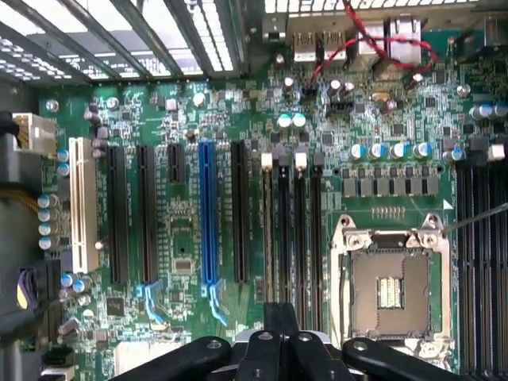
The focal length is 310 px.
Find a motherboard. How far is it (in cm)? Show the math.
Pixel: (216, 198)
Edges: (57, 211), (457, 201)
Size in pixels = √((457 - 57)² + (211 - 201)²) = 400 px
Actual size ≈ 26.6 cm
Depth = focal length × actual size / size in pixels = 310 × 26.6 / 400 = 20.6 cm
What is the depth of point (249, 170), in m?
0.21
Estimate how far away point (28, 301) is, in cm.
17.0
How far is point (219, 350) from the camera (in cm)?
8.9
